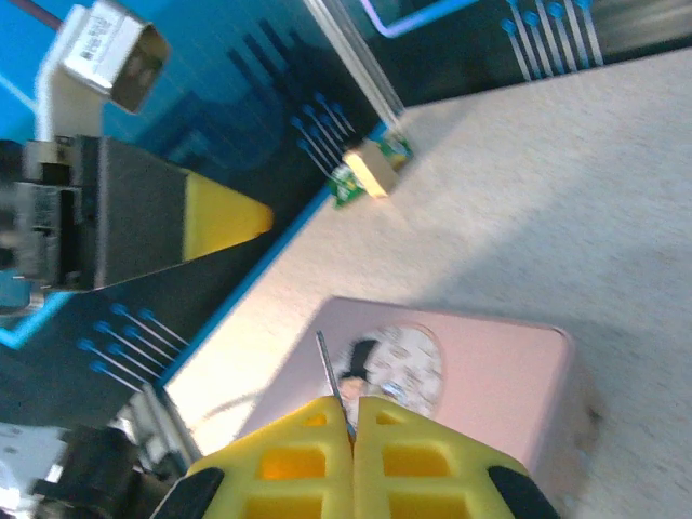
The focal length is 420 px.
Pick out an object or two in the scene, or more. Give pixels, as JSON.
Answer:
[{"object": "key", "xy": [330, 373]}]

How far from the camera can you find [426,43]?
0.75m

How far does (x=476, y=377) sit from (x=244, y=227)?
0.574 ft

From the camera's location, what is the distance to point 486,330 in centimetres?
28.8

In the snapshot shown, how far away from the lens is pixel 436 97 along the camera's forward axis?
83.7cm

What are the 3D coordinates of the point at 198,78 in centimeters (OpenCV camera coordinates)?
(-25.4, -31.6, 71.5)

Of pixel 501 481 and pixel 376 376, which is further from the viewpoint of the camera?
pixel 376 376

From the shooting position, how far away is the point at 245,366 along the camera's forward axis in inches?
23.43

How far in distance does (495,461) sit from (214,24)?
82.4 cm

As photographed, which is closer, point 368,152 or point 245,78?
point 368,152

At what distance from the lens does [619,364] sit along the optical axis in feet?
1.00

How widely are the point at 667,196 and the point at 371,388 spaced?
315 mm

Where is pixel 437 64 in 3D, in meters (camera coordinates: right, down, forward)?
(0.164, -0.365, 0.770)

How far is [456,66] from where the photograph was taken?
2.451 ft

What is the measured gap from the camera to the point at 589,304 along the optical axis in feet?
1.15

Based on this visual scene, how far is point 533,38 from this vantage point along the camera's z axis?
0.62 m

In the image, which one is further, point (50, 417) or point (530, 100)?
point (50, 417)

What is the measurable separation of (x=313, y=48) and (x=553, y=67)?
441 mm
